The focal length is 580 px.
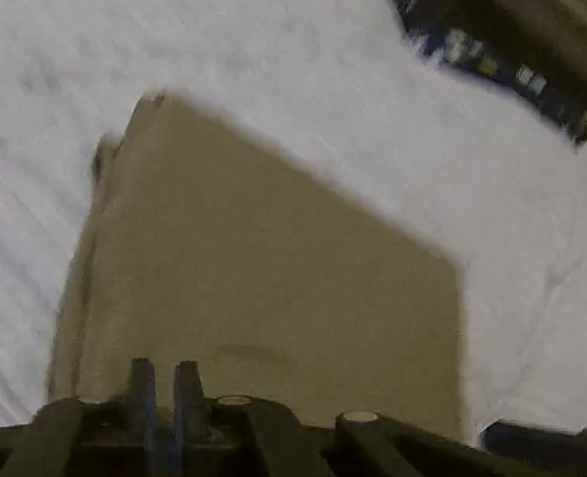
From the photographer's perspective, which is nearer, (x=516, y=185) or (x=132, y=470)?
(x=132, y=470)

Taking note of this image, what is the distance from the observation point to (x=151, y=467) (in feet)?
0.29

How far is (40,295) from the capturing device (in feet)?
0.67

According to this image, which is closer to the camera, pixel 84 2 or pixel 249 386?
pixel 249 386

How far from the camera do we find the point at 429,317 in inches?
11.86

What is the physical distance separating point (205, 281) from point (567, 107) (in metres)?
0.67

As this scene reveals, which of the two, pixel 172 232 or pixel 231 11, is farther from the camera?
pixel 231 11

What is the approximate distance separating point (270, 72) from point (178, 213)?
19.7 cm

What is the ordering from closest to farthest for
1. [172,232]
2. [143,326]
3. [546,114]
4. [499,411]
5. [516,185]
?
[143,326], [172,232], [499,411], [516,185], [546,114]

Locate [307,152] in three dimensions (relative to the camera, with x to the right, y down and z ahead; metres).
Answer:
(0.009, -0.054, 0.363)

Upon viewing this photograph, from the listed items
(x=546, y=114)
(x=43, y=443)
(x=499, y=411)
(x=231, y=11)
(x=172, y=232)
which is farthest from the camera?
(x=546, y=114)

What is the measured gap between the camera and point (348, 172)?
0.37 metres

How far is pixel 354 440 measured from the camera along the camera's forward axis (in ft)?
0.28

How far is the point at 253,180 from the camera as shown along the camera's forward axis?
0.28 meters

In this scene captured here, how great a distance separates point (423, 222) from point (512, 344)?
0.10 m

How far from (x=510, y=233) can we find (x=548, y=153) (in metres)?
0.24

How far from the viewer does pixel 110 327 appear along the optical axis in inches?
7.59

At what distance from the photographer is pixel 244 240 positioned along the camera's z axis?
255 millimetres

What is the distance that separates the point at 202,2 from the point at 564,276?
37.2 centimetres

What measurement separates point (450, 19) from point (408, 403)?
0.51 m

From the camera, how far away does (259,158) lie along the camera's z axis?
0.978 ft

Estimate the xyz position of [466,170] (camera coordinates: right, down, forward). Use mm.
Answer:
(149, -56, 478)

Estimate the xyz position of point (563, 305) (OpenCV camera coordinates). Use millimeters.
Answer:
(220, 53, 431)
